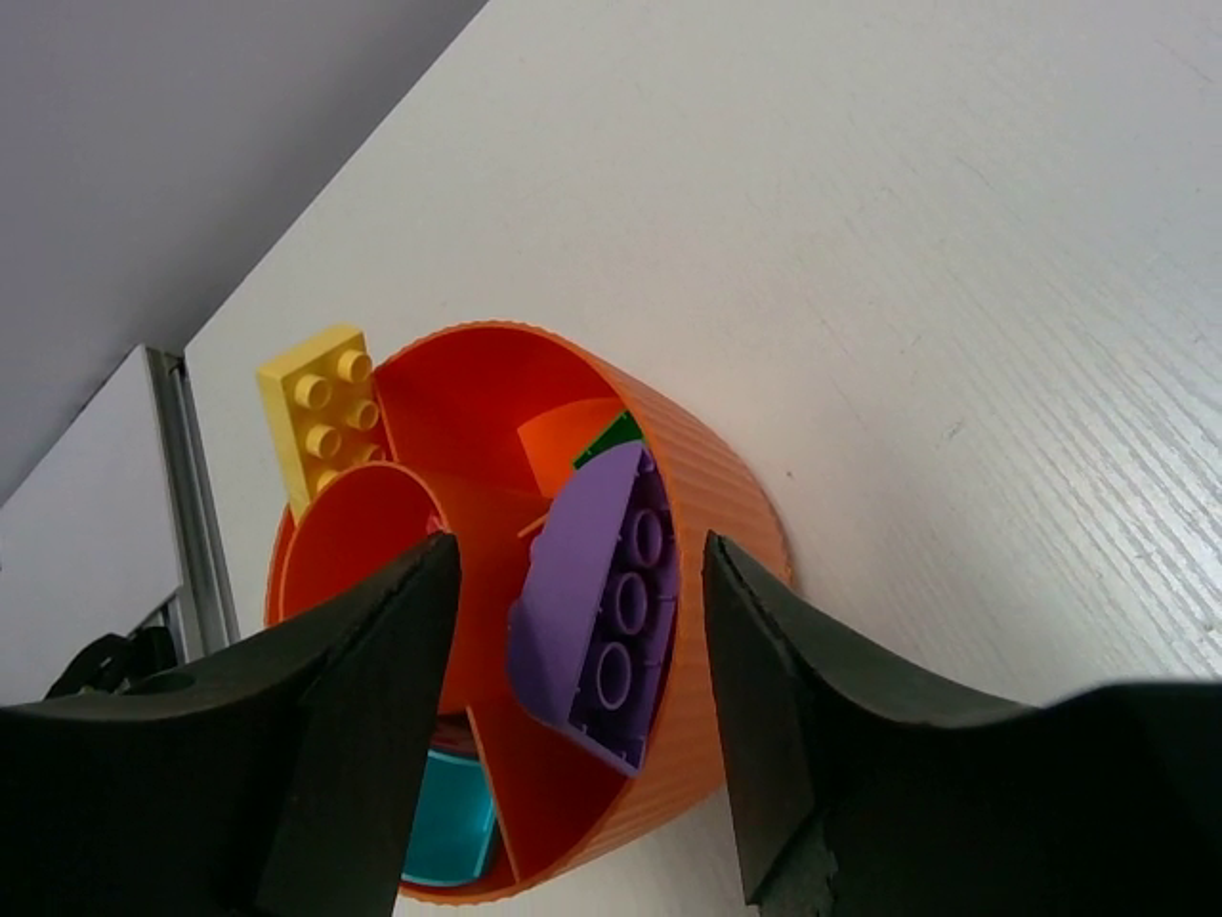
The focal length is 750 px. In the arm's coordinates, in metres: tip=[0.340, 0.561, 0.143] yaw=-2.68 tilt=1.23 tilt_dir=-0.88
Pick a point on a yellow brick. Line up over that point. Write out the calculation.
Yellow brick: at (319, 405)
Spot straight below the gripper: (587, 555)
Offset right in the image ~ -0.082 m
Offset up in the image ~ 0.045 m
Image right, in the arm's axes = (cos(yaw), sin(yaw)) = (cos(-2.68), sin(-2.68)) = (-0.895, -0.445)
Image up, in the arm's axes = (-sin(yaw), cos(yaw)) = (0.445, -0.895)
Move = offset right * image right + offset up * image up = -0.082 * (-0.895, -0.445) + 0.045 * (0.445, -0.895) = (0.093, -0.004) m
Target = tip + move = (0.340, 0.561) + (0.093, -0.004) = (0.433, 0.557) m
Length of the move = sqrt(0.093**2 + (-0.004)**2) = 0.093 m
Lined up to begin with (within 0.02 m)? 0.093 >= 0.02, so no
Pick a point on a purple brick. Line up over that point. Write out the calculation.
Purple brick: at (592, 619)
Spot straight below the gripper: (587, 555)
Offset right in the image ~ 0.003 m
Offset up in the image ~ -0.014 m
Image right, in the arm's axes = (cos(yaw), sin(yaw)) = (cos(-2.68), sin(-2.68)) = (-0.895, -0.445)
Image up, in the arm's axes = (-sin(yaw), cos(yaw)) = (0.445, -0.895)
Move = offset right * image right + offset up * image up = 0.003 * (-0.895, -0.445) + (-0.014) * (0.445, -0.895) = (-0.009, 0.011) m
Target = tip + move = (0.340, 0.561) + (-0.009, 0.011) = (0.331, 0.572) m
Length of the move = sqrt((-0.009)**2 + 0.011**2) = 0.014 m
Lined up to begin with (within 0.02 m)? 0.014 < 0.02, so yes
